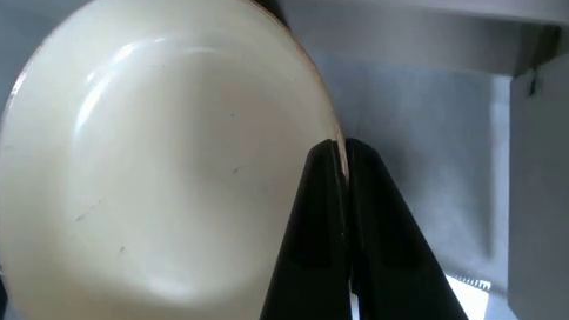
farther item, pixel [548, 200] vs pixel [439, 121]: pixel [439, 121]
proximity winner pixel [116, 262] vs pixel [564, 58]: pixel [116, 262]
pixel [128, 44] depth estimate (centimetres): 17.5
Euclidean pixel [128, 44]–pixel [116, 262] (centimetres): 9.9
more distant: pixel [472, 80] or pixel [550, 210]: pixel [472, 80]
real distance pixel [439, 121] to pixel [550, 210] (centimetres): 33.6
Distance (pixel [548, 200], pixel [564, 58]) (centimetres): 17.7
